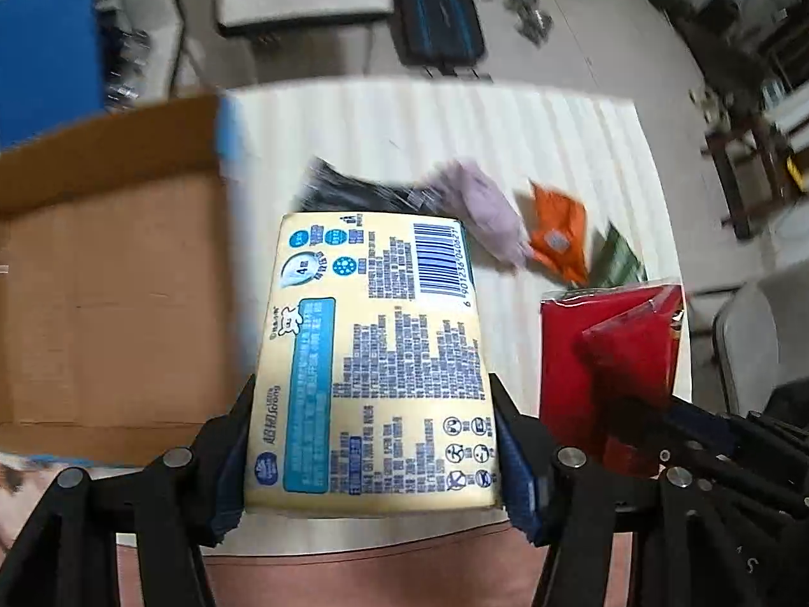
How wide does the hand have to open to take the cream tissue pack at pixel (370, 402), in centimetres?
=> 5.4
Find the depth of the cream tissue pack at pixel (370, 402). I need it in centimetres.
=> 8.1
